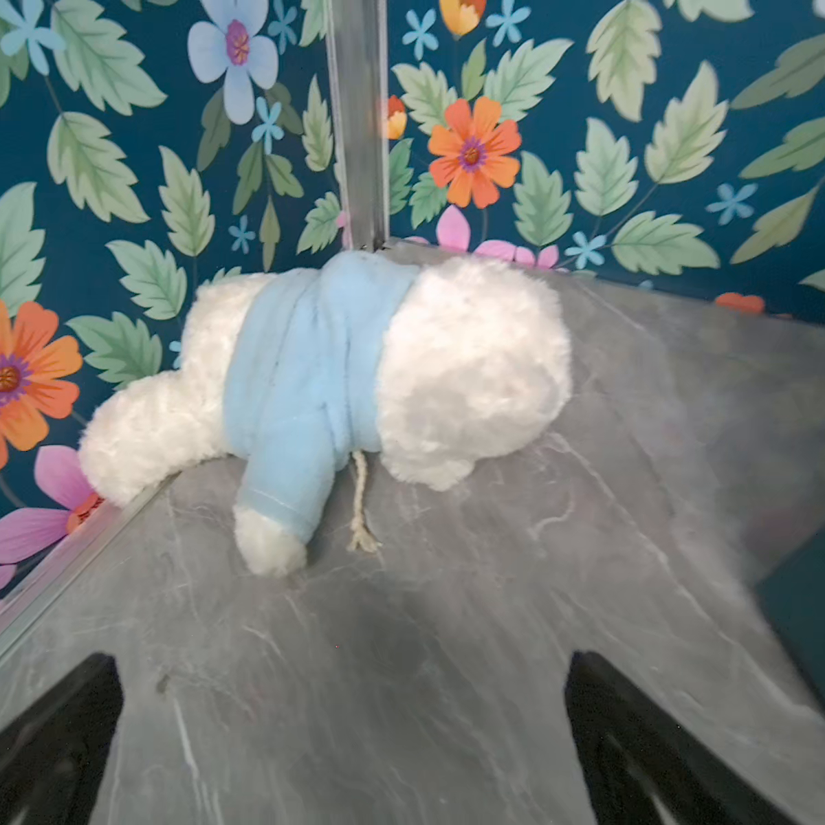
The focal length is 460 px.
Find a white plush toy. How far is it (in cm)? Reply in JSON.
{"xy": [412, 362], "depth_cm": 20.6}
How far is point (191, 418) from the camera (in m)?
0.263
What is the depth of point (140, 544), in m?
0.269
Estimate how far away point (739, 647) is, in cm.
20.7
